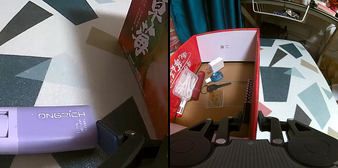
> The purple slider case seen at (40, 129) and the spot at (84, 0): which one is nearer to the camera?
purple slider case seen at (40, 129)
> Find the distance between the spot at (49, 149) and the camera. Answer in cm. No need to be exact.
13
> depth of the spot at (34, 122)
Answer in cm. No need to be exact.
13
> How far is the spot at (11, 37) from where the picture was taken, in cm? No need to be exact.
24
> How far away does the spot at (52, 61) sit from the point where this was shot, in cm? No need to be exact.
22
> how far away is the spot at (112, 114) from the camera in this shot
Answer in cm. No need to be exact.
20
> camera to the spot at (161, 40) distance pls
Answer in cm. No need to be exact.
19
